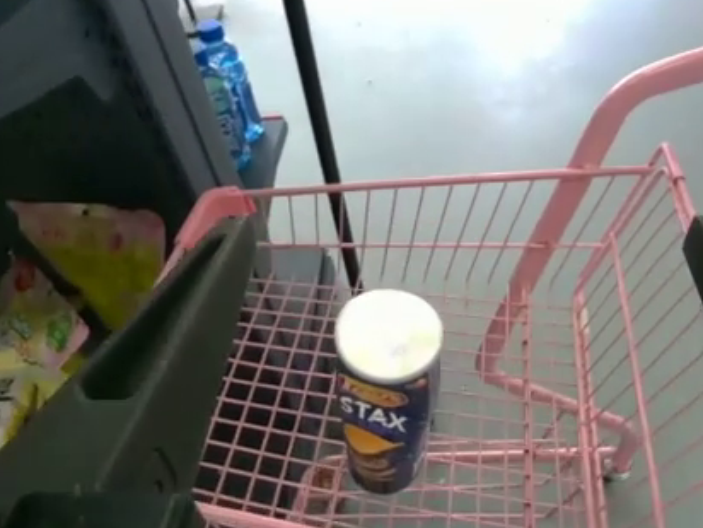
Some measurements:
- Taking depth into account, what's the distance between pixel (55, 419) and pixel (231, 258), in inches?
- About 1.6 inches, straight-line.
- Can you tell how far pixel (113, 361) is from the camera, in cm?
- About 8.8 centimeters from the camera.
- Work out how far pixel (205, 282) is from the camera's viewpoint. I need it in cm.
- It's about 10.1 centimeters away.
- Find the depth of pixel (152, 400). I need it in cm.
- Approximately 8.1 centimeters.
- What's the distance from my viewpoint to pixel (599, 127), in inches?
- Maybe 15.6 inches.
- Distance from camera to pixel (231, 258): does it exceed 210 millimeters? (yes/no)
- no
